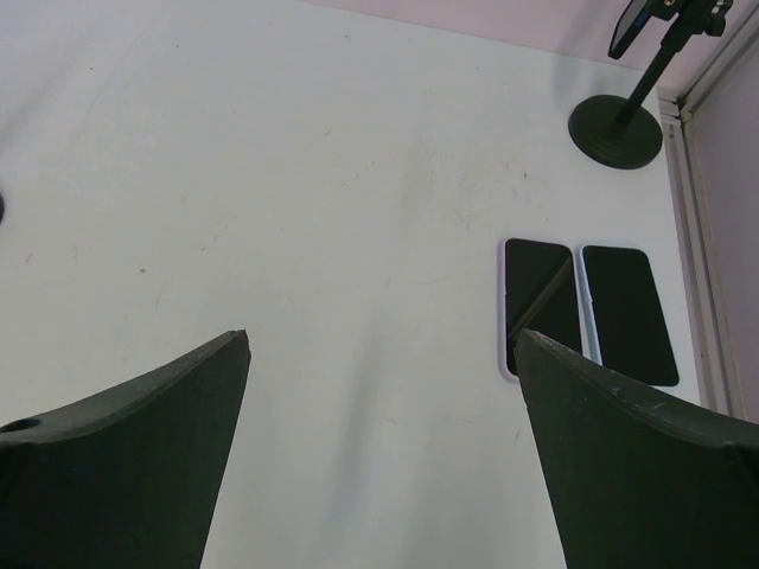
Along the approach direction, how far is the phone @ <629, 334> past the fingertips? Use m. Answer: 0.153 meters.
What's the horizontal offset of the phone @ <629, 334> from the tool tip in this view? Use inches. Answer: Right: 8.9 inches.
